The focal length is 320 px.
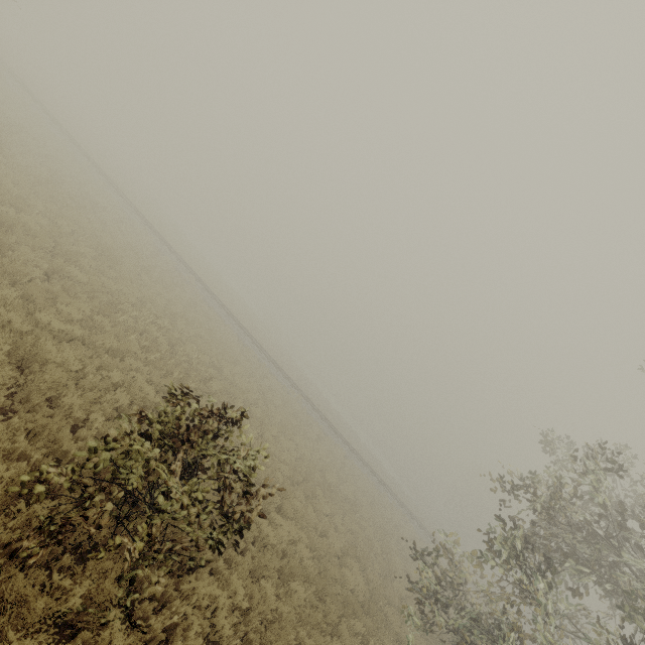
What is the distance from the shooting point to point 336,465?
22.8 m

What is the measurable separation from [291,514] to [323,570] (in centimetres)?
230

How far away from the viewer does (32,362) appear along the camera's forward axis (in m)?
6.94

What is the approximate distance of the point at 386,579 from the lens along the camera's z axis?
47.2ft

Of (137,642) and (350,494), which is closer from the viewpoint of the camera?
(137,642)

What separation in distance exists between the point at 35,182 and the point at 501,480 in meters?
22.2

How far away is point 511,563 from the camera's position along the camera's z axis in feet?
27.7

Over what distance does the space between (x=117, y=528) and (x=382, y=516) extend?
76.2 ft

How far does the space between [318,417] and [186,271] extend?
17846 millimetres

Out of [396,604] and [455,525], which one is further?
[455,525]

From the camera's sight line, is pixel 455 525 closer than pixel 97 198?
No

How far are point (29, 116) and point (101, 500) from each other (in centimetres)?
2927

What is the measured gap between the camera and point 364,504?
72.0 feet

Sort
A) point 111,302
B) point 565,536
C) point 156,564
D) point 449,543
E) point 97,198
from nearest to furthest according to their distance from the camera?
point 156,564 < point 565,536 < point 449,543 < point 111,302 < point 97,198

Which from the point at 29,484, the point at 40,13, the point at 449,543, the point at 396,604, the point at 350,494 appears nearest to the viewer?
the point at 29,484

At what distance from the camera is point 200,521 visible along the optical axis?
15.4 ft

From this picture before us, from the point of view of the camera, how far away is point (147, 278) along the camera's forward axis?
1728 cm

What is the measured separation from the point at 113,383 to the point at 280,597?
704 cm

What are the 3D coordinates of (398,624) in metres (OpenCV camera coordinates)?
(2.83, 11.22, 11.99)

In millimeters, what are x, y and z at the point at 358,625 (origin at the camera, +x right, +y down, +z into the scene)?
(1052, 8906, 9484)

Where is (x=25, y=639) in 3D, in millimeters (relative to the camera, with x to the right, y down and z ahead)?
(-3340, 3567, 3629)

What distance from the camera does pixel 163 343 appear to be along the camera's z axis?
12.7 m
